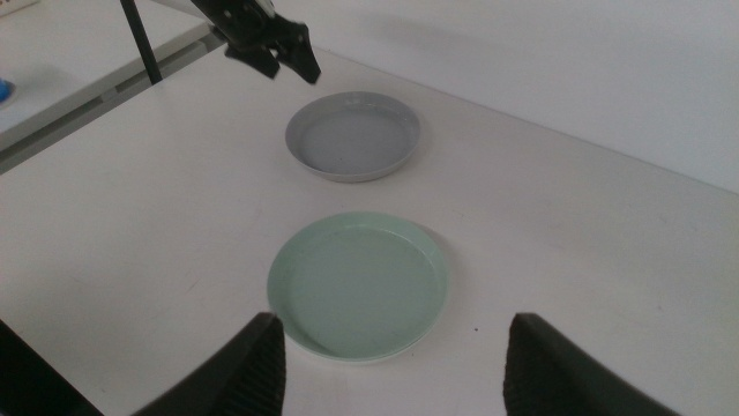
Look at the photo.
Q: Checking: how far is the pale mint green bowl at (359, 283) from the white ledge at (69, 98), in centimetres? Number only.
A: 59.5
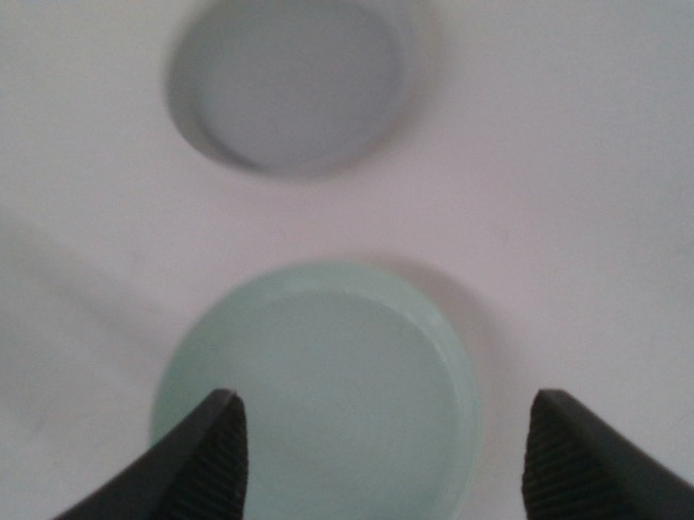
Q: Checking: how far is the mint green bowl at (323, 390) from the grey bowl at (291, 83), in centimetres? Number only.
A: 23.3
